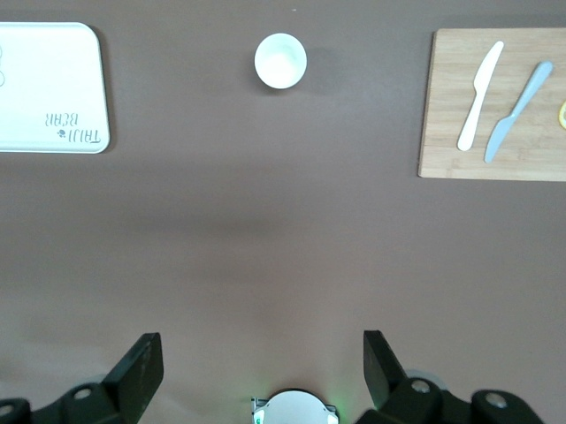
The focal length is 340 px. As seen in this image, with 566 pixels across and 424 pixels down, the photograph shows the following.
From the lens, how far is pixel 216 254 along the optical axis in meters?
0.675

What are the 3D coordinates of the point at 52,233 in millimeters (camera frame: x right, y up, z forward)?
(-472, -41, 689)

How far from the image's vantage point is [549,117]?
55.8cm

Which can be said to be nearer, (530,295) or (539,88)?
(539,88)

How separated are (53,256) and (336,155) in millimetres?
610

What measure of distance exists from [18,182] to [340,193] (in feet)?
2.056

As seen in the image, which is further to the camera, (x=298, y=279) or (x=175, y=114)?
(x=298, y=279)

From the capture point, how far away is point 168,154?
2.069 ft

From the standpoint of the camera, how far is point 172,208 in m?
0.657

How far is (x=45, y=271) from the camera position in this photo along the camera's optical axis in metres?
0.713

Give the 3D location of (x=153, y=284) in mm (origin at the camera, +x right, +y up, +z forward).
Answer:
(-271, -147, 702)

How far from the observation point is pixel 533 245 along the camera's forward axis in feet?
2.056

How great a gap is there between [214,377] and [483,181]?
0.676 m

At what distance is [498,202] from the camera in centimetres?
61.1

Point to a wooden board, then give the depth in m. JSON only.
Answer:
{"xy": [494, 106], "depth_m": 0.560}

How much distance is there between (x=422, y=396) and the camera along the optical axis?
0.099 m

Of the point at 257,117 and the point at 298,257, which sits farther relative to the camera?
the point at 298,257

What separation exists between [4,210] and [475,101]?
0.906 metres
